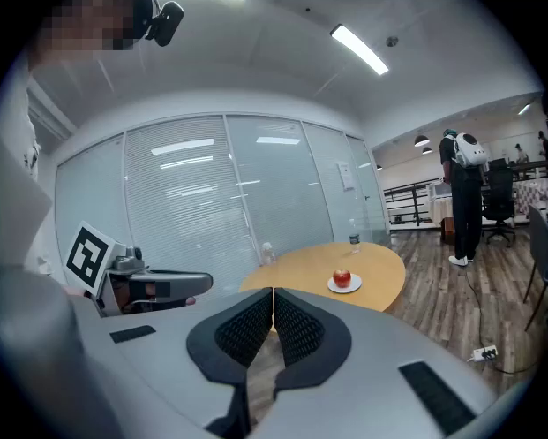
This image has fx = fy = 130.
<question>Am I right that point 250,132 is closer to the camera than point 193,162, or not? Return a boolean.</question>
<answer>False</answer>
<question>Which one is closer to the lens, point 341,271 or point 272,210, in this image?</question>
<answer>Point 341,271.</answer>
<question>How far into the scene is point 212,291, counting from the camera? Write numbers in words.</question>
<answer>One hundred three centimetres.</answer>
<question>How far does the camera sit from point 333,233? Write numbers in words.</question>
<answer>One hundred seventy-one centimetres.</answer>
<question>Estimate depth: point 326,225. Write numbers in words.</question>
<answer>One hundred sixty-six centimetres.</answer>
